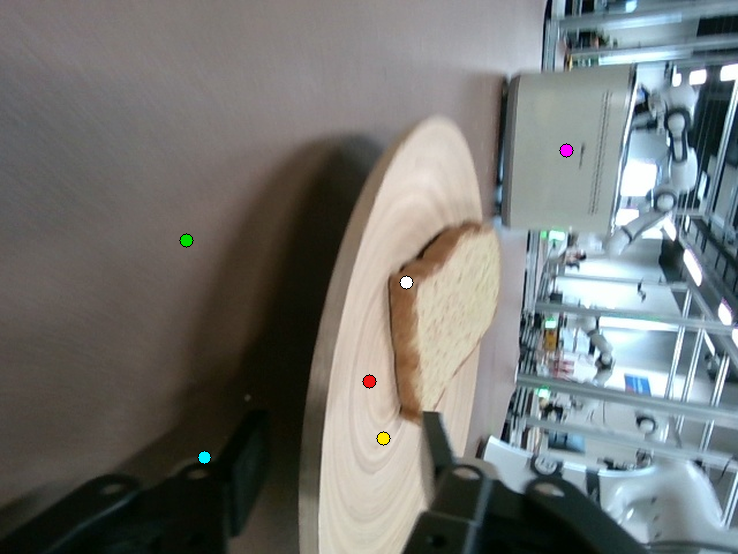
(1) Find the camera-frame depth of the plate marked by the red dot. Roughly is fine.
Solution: 26 cm
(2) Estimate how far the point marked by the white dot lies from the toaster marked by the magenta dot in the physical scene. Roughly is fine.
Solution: 53 cm
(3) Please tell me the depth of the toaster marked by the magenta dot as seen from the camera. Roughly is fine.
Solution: 67 cm
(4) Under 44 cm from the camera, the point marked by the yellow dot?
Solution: yes
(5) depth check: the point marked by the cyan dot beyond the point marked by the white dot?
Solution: no
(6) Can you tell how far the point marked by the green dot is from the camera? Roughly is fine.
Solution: 14 cm
